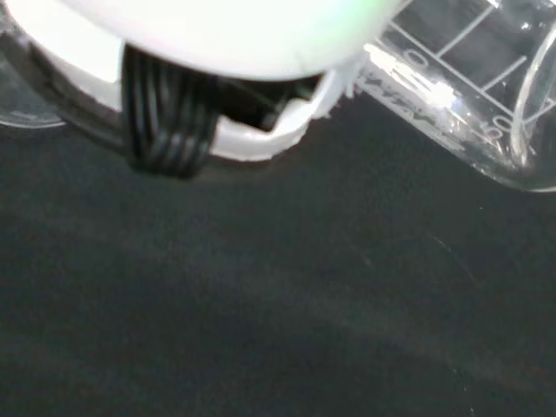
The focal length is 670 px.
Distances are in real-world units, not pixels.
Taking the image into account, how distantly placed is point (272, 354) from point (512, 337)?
0.104 meters

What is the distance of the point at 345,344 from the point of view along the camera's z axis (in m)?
0.249

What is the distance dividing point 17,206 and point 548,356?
214 mm

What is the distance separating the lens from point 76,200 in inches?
8.97

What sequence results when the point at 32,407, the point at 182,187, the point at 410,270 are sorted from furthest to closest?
1. the point at 410,270
2. the point at 182,187
3. the point at 32,407

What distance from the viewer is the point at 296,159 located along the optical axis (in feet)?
0.855

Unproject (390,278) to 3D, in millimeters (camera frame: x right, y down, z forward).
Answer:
(44, 27, 263)

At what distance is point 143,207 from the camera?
0.771 ft

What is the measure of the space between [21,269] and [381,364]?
0.130 m

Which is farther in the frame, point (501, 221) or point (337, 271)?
point (501, 221)

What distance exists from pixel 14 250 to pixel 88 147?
42 millimetres

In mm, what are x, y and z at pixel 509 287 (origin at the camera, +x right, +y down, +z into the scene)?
(96, 33, 281)

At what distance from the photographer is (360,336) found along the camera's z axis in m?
0.252

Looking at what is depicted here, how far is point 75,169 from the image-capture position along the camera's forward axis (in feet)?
0.755

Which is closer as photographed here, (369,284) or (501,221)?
(369,284)

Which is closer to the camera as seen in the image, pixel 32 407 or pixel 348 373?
pixel 32 407

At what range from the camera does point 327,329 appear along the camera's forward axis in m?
0.248

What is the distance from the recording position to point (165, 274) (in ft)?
0.761

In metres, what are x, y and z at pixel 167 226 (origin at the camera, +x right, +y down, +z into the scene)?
(-0.038, 0.006, 0.236)

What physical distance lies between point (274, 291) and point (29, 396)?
0.282 feet

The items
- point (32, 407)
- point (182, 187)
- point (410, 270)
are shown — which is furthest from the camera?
point (410, 270)

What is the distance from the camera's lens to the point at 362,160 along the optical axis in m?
0.271

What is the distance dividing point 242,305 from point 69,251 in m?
0.061
